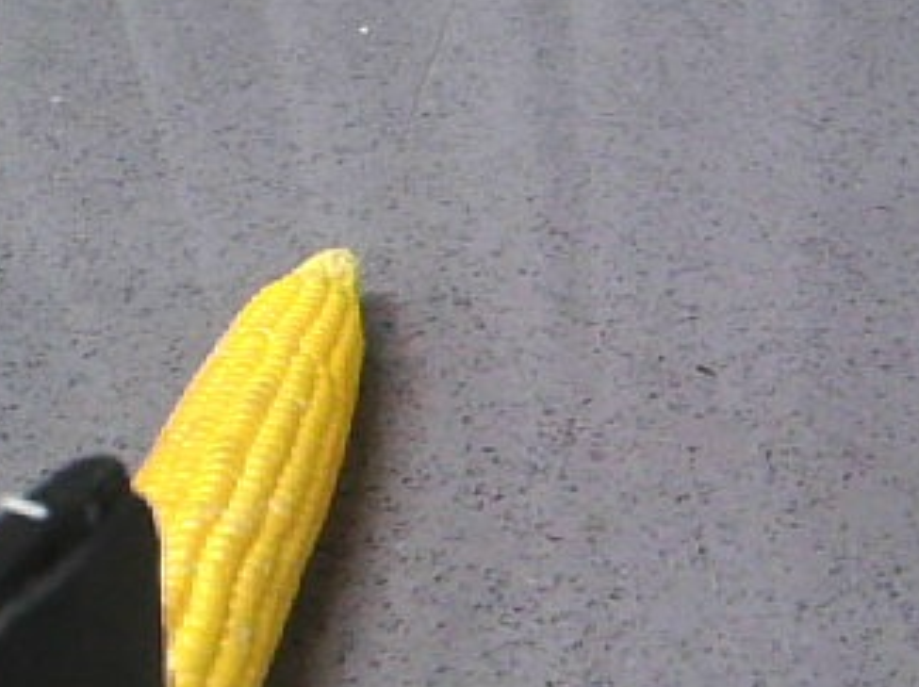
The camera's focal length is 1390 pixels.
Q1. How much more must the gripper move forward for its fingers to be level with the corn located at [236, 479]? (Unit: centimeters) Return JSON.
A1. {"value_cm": 19.0}

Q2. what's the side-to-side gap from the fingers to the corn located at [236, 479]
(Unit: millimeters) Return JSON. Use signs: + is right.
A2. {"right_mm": -88}

